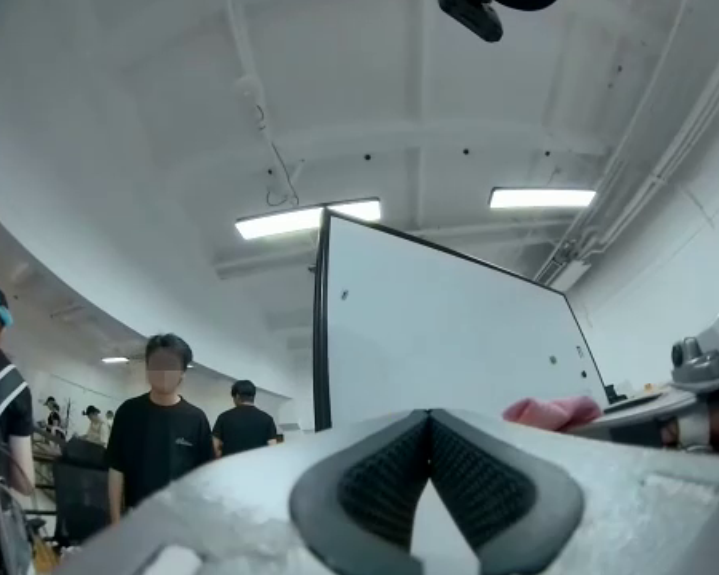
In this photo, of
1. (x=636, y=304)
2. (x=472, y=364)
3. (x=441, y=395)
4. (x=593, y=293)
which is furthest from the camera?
(x=593, y=293)

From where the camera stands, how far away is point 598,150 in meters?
1.874

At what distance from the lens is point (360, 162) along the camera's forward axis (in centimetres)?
242.0

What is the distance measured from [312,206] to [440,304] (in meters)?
1.558

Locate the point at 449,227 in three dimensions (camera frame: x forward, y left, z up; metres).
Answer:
(2.962, -1.159, 0.798)

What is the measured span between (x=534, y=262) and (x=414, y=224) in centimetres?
227.6

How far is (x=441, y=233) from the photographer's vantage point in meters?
2.983

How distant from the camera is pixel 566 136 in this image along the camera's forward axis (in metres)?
1.874

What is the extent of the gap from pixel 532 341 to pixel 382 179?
7.932 feet

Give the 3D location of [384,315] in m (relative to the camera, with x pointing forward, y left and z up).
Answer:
(0.455, -0.046, -0.053)

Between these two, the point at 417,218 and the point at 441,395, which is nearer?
the point at 441,395

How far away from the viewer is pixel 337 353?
0.381 m

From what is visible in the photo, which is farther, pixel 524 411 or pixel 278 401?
pixel 278 401

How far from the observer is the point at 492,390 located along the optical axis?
45.5cm

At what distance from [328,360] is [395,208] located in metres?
2.784

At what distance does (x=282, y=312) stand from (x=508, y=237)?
3863mm

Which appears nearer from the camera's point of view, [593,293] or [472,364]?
[472,364]

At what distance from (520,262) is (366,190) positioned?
2.751 m

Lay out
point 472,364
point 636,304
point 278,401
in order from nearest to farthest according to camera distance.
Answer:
point 472,364 → point 636,304 → point 278,401

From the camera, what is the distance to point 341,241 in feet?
1.671

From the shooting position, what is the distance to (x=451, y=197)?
273.9 cm

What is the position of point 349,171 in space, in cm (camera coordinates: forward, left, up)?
(250.6, 14.6, 124.1)

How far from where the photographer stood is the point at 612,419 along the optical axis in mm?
89
